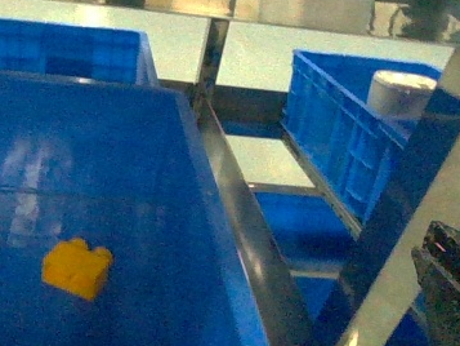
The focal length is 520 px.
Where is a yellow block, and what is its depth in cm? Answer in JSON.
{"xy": [77, 269], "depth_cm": 55.6}
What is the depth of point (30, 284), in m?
0.57
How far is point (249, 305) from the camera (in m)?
0.35
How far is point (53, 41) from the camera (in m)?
1.10
